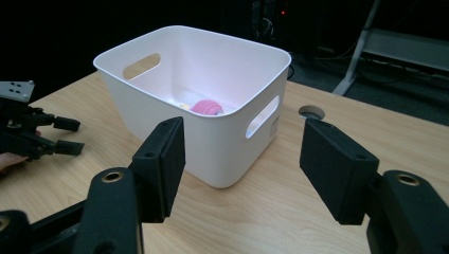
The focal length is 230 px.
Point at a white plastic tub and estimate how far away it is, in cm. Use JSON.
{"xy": [225, 69], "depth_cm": 41.9}
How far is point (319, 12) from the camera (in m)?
1.404
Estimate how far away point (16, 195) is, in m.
0.349
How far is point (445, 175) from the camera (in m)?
0.332
